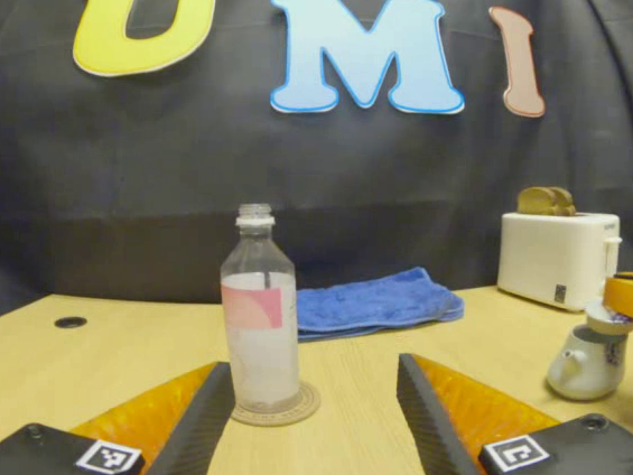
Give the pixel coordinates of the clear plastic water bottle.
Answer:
(260, 313)

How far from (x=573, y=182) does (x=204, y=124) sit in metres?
0.844

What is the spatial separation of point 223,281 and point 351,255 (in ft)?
1.281

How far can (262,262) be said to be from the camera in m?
0.285

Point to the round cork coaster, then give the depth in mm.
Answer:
[306, 403], 317 mm

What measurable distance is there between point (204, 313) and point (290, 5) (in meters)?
0.680

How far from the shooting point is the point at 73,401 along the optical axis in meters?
0.278

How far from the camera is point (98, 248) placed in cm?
59.7

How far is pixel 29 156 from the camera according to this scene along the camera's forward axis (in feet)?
1.747

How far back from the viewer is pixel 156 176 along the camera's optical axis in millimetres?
585

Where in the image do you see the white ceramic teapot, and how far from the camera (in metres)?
(584, 361), 0.235 metres

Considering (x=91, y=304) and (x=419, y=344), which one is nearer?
(x=419, y=344)

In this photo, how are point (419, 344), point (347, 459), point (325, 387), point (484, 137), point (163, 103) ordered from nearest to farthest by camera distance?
point (347, 459)
point (325, 387)
point (419, 344)
point (163, 103)
point (484, 137)

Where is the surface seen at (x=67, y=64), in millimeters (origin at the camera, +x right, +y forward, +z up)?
(-514, 521, 393)

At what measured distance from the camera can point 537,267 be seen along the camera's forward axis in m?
0.535

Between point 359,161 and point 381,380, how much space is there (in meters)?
0.418

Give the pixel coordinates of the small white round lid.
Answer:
(611, 316)

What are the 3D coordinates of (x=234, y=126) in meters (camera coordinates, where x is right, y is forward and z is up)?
(-0.143, 0.586, 0.220)

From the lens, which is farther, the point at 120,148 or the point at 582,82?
the point at 582,82

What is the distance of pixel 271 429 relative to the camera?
27.9 centimetres

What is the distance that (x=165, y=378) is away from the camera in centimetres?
36.3
